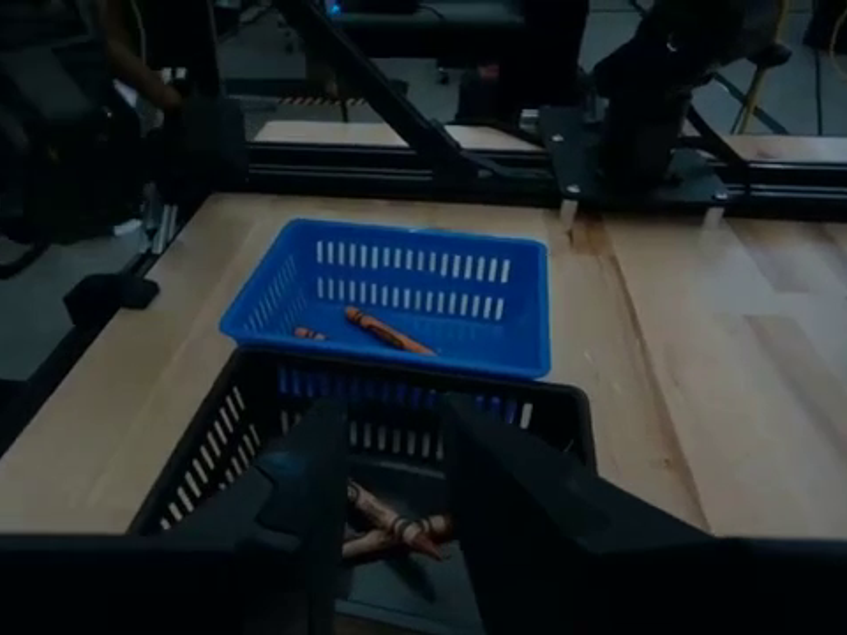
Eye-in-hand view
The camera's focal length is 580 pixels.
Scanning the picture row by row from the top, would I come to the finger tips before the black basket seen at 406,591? Yes.
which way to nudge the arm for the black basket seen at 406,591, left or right Looks like right.
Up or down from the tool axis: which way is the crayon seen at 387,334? For pointing at the crayon seen at 387,334, the required vertical shift in the end effector's frame is down.
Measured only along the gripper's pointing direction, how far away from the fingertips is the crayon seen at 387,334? 21.6 centimeters.
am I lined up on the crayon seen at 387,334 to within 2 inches no
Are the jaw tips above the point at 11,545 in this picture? Yes.
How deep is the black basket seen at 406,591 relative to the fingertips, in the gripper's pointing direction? I'd say 7.7 centimeters.
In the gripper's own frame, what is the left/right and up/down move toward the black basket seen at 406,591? Move the gripper 1.6 centimeters to the right and 12.3 centimeters down.
